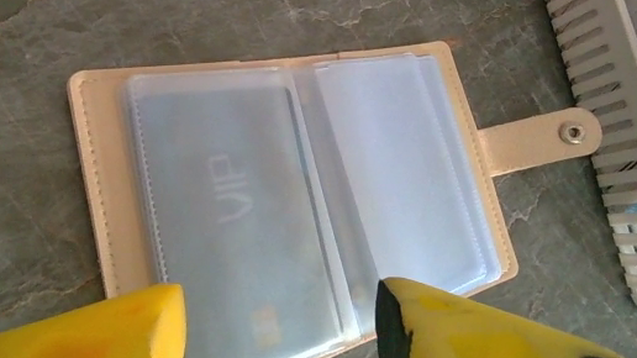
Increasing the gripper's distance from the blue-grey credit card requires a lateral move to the right.
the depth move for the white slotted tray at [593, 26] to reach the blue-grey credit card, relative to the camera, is closer
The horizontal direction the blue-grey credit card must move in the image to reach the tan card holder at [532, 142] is right.
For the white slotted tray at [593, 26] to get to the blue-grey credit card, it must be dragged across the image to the left.
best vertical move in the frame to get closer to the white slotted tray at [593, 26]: up
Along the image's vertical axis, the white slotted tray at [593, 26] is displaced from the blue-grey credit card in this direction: up.
